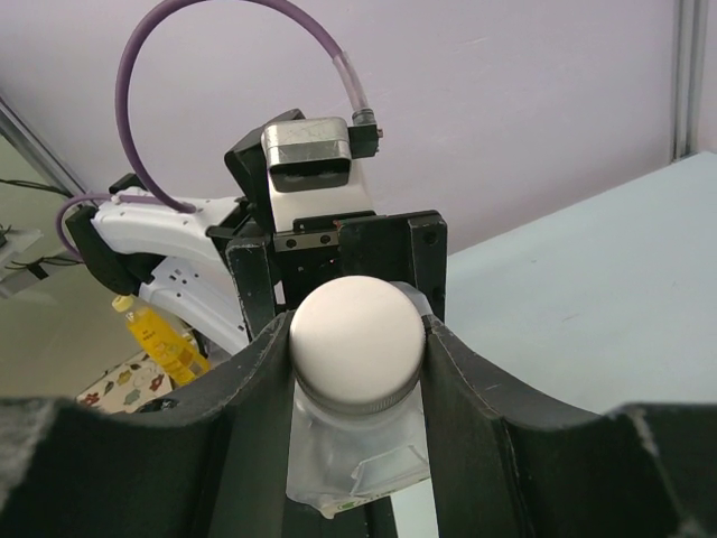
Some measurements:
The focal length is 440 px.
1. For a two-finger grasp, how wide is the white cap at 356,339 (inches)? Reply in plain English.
Best guess: 1.5 in.
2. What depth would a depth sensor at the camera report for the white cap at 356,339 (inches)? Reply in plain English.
About 5.0 in from the camera.
